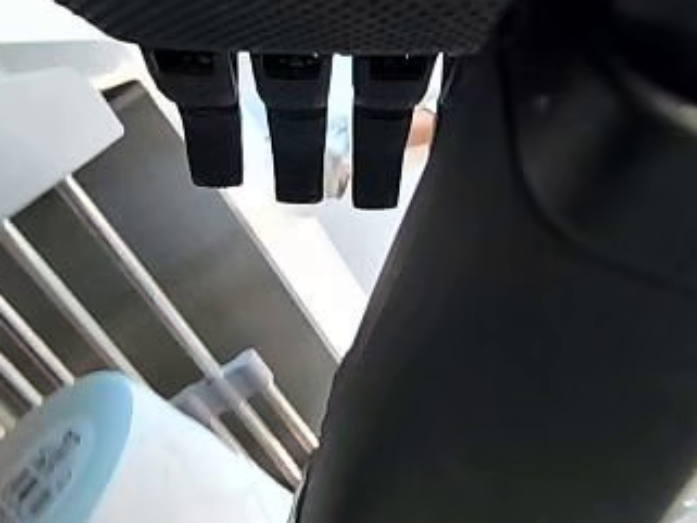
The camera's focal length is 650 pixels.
> What depth does the camera see pixel 339,519 at?
75 mm
> What depth does the camera see pixel 294,146 at?
152 mm
> What depth does the camera see pixel 452,233 at?
56 mm
> What depth does the camera see pixel 168,489 at?
147 mm
> What depth does the camera see pixel 402,35 at?
72 mm
